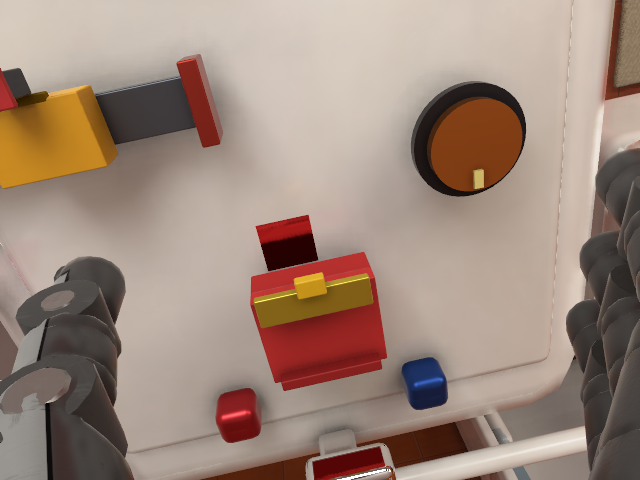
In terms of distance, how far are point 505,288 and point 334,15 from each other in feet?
1.420

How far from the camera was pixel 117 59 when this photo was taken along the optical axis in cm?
47.1

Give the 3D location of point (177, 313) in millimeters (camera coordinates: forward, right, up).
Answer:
(618, -190, -98)

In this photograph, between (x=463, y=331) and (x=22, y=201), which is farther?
(x=463, y=331)

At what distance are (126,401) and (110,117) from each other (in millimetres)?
429

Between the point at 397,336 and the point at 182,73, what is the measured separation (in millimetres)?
459

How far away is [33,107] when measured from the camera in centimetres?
40.1

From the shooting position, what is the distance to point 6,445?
3.03 inches

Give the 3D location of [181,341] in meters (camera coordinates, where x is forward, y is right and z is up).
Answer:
(0.639, -0.191, -0.140)

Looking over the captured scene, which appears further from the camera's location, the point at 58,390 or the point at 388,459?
the point at 388,459

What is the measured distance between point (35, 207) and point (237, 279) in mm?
247

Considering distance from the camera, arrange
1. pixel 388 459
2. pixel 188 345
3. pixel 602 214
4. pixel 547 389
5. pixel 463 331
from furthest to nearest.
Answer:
pixel 602 214 > pixel 547 389 > pixel 463 331 > pixel 188 345 > pixel 388 459

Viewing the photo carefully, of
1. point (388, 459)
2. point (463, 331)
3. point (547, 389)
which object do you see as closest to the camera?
point (388, 459)

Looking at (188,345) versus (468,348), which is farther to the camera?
(468,348)

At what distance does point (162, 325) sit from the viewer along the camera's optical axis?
624 mm

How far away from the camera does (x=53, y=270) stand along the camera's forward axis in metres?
0.569

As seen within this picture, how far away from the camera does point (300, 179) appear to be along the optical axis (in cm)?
55.2

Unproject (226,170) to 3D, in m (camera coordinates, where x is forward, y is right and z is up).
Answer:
(0.536, -0.108, 0.081)

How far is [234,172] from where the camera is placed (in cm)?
53.9

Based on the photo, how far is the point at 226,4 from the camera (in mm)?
460

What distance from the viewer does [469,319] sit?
68.0cm

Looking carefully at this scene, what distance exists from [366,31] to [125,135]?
269mm

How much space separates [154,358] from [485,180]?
493 millimetres
